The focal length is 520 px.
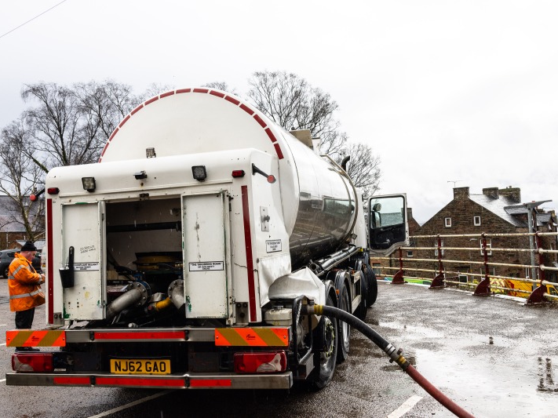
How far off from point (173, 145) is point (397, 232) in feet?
23.8

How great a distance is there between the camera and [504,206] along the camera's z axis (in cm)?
5312

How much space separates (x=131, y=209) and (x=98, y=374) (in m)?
1.64

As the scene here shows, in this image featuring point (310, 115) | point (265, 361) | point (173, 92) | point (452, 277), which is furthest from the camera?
point (452, 277)

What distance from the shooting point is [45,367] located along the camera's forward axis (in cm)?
472

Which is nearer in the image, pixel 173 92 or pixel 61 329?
pixel 61 329

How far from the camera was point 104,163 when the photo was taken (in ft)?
16.0

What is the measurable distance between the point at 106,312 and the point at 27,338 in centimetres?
77

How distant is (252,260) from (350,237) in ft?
18.5

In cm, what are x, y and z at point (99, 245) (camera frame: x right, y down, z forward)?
(-161, 33, 468)

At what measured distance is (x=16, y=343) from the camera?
4809mm

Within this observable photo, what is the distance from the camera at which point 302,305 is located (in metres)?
4.81

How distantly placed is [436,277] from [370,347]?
25.3 ft

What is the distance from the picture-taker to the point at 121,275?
17.9 ft

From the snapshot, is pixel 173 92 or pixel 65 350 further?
pixel 173 92

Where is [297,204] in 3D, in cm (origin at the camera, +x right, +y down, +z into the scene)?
(18, -5, 523)

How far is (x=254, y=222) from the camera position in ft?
14.3

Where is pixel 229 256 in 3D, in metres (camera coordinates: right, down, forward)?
(-0.41, 0.39, 4.34)

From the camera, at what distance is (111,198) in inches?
186

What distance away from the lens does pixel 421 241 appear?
179 ft

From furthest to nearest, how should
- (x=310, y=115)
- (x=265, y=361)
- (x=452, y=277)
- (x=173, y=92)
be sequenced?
(x=452, y=277)
(x=310, y=115)
(x=173, y=92)
(x=265, y=361)

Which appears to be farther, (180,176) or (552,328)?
(552,328)

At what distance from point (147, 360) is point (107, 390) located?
210cm
